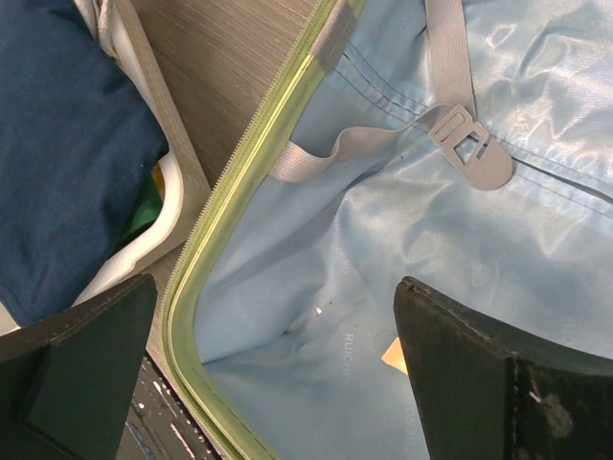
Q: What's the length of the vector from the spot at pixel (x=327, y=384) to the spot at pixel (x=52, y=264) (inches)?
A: approximately 8.1in
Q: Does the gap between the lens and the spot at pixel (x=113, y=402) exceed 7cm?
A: yes
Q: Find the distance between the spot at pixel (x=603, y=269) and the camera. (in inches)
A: approximately 9.8in
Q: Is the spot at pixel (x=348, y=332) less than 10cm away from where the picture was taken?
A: no
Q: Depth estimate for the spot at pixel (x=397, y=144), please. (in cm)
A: approximately 29.8cm
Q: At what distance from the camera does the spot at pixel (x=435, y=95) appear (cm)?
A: approximately 28.8cm
